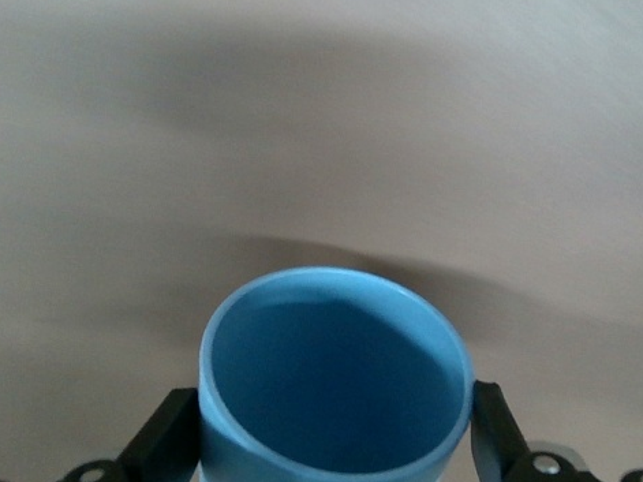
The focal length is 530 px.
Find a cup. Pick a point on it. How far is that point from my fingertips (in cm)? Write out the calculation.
Where the fingertips would meet: pixel (335, 400), depth ≈ 16.4 cm
Cup: pixel (335, 389), depth ≈ 19.1 cm
Forward = object depth − fingertip depth = 19.1 − 16.4 = 2.7 cm
Right of the fingertips ≈ -0.2 cm
Down from the fingertips ≈ 0.6 cm
Straight-line distance = √(forward² + right² + down²) = √(2.7² + (-0.2)² + 0.6²) = 2.8 cm
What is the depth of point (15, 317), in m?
0.233
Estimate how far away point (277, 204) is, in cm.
20.8
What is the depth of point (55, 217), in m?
0.216
